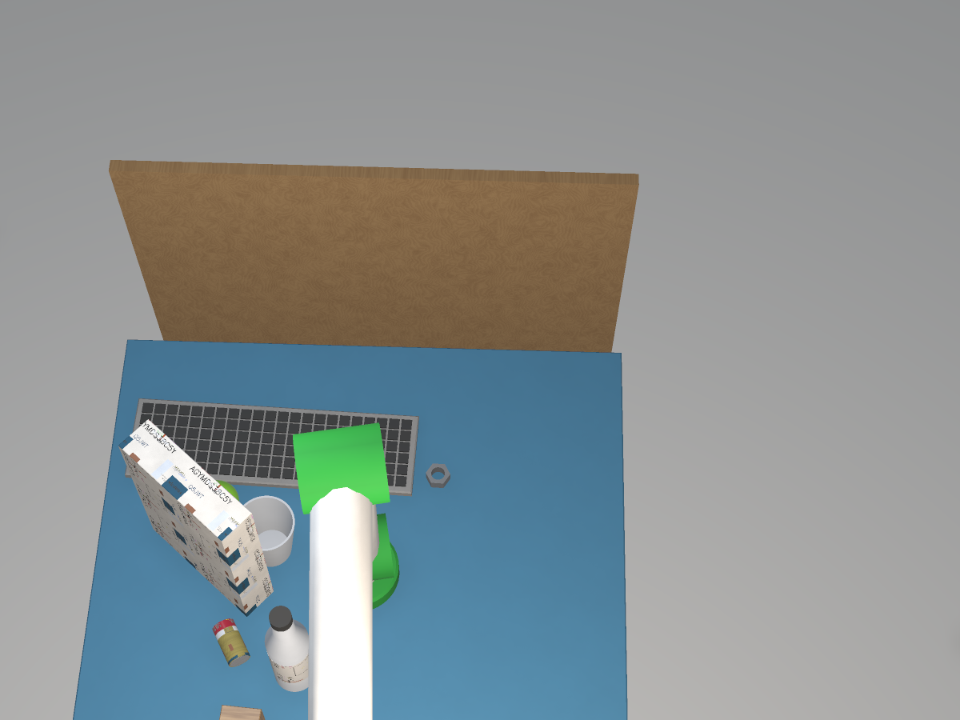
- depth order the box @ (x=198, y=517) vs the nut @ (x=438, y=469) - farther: The nut
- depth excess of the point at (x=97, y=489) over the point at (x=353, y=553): 1.45 metres
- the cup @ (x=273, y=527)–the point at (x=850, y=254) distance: 1.63 metres
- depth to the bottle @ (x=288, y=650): 2.24 metres
